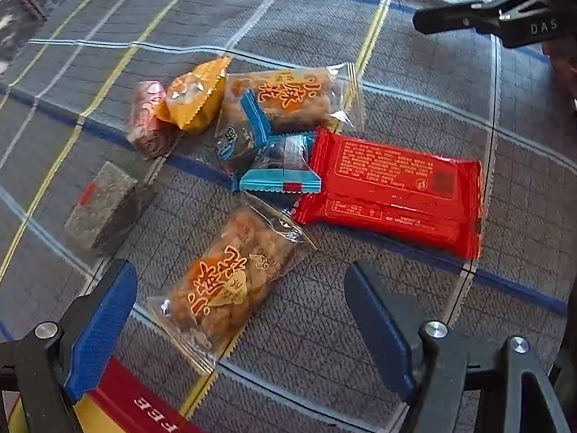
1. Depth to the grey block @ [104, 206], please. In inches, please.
7.9 inches
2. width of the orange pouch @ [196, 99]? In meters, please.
0.037 meters
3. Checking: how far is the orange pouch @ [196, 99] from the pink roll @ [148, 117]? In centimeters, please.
3.9 centimeters
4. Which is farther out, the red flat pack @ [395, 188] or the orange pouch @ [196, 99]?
the orange pouch
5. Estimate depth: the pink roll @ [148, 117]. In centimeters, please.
21.5 centimeters
